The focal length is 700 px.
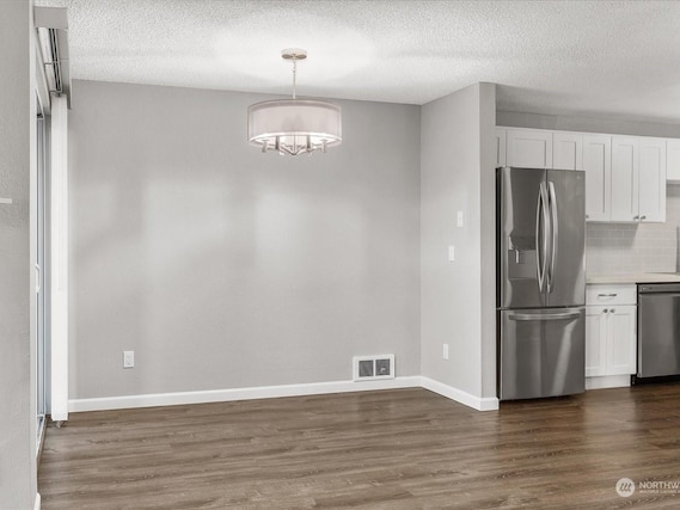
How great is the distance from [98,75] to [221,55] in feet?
3.50

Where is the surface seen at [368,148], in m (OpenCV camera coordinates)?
(0.24, -0.89, 5.85)

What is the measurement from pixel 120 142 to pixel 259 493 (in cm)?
291

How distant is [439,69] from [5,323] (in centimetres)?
328

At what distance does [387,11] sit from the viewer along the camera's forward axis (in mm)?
3607

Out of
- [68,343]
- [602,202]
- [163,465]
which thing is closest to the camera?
[163,465]

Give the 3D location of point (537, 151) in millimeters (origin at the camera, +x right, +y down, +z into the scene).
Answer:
(1663, -877, 5910)

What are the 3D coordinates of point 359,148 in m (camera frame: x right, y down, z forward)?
(0.16, -0.89, 5.81)

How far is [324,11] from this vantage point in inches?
142

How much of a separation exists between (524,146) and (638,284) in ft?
5.11

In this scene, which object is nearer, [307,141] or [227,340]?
[307,141]

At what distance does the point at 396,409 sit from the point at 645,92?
318 cm

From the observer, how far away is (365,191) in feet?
19.1

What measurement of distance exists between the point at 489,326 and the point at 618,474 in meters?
1.65

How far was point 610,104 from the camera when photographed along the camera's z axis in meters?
6.04

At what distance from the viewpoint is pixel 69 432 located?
4438 millimetres

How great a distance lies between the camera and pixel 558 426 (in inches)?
184

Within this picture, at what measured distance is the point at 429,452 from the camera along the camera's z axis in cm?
408

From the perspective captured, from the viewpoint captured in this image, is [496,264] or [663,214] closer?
[496,264]

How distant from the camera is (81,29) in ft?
12.6

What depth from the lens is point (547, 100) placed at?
5.85 meters

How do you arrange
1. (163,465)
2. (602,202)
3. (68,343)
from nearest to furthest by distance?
(163,465) < (68,343) < (602,202)

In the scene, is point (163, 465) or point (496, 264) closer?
point (163, 465)
